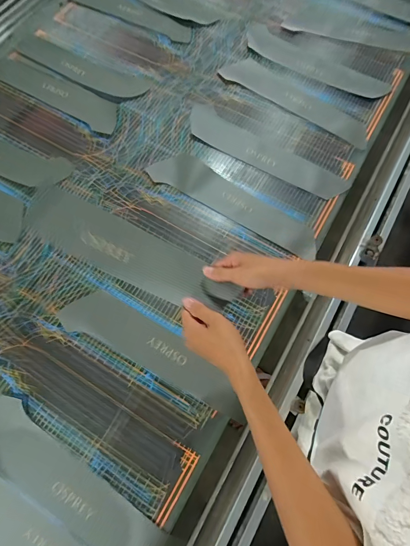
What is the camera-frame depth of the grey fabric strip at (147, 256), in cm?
50.6
